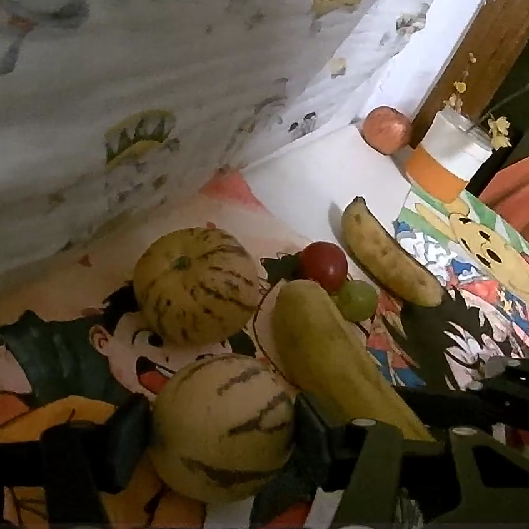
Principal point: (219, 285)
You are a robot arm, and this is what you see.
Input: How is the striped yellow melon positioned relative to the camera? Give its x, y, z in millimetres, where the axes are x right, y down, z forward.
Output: (1, 40, 130)
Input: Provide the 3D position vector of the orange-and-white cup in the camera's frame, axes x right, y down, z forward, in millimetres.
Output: (268, -156, 480)
